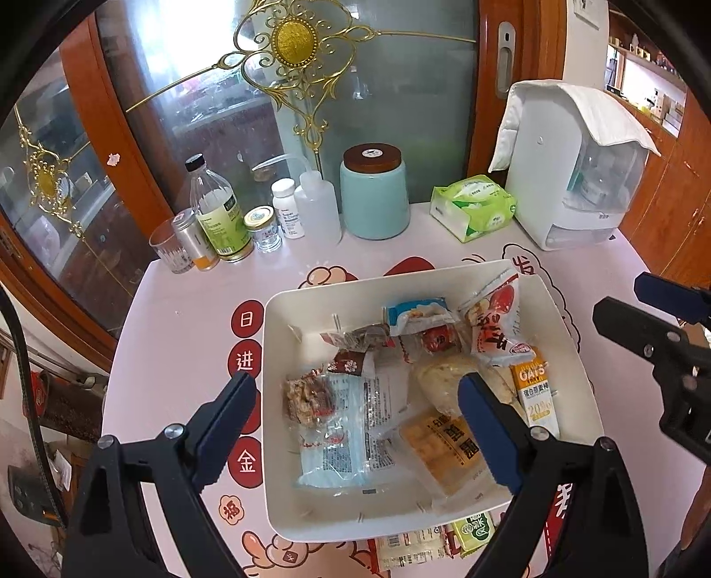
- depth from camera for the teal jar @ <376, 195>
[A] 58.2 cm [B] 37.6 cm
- B
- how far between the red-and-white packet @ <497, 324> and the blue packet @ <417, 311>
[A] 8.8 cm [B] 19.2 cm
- A
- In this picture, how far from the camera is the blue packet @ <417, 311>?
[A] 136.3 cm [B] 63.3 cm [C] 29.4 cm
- C
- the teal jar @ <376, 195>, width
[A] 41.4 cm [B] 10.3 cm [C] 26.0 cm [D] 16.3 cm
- B
